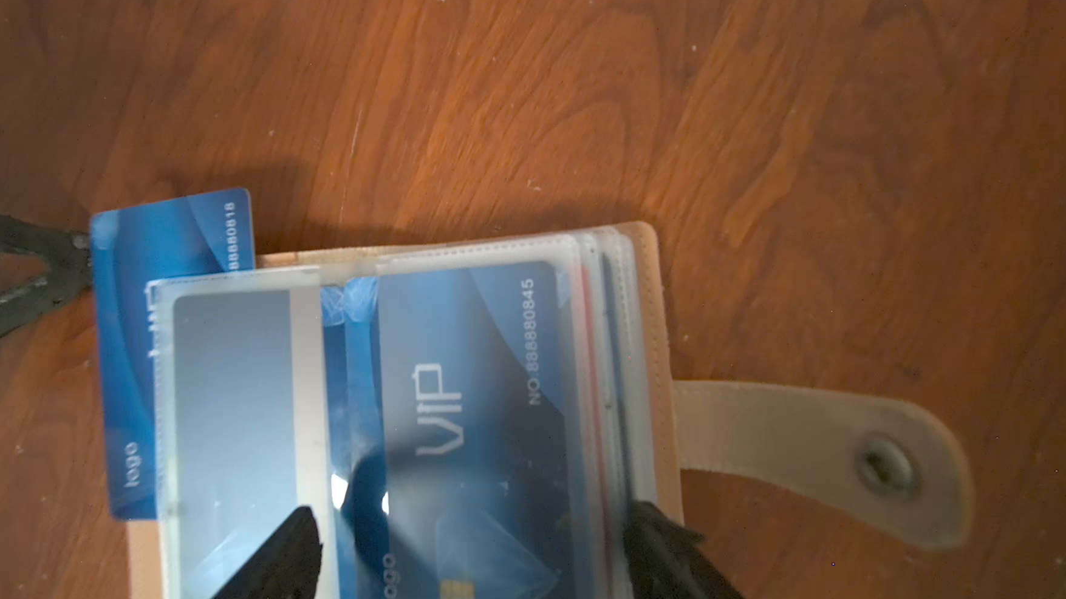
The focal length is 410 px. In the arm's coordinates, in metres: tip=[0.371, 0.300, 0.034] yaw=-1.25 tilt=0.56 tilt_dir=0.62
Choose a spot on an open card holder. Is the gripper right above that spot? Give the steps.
Open card holder: pixel (348, 381)
Spot straight below the gripper: (477, 530)
Offset right in the picture ≈ -0.033 m
Offset up in the picture ≈ 0.031 m
Picture right, in the arm's axes = (cos(yaw), sin(yaw)) = (cos(-1.25), sin(-1.25)) = (0.315, -0.949)
Picture up, in the arm's axes = (-sin(yaw), cos(yaw)) = (0.949, 0.315)
Move = offset right × picture right + offset up × picture up = -0.033 × (0.315, -0.949) + 0.031 × (0.949, 0.315) = (0.019, 0.041) m
New position = tip + move = (0.371, 0.300) + (0.019, 0.041) = (0.390, 0.341) m
Length of the move = √(0.019² + 0.041²) = 0.045 m
Lined up (within 0.02 m)? 0.045 ≥ 0.02, so no
